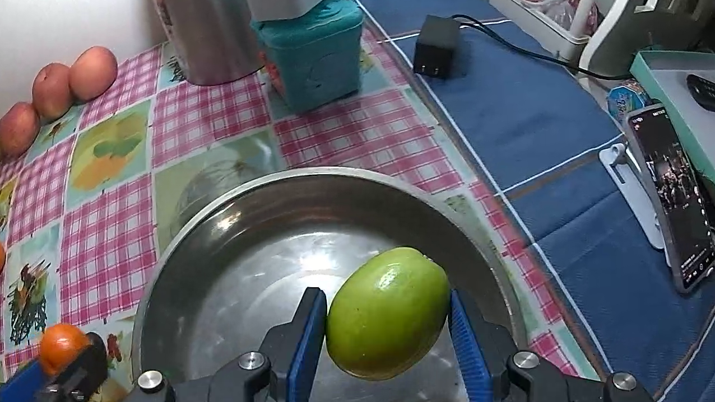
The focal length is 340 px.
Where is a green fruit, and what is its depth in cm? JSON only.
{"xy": [386, 314], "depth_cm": 9.9}
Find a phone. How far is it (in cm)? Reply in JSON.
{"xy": [667, 173], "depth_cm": 21.8}
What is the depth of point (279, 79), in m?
0.27
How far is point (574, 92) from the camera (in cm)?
32.9
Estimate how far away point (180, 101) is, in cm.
30.7
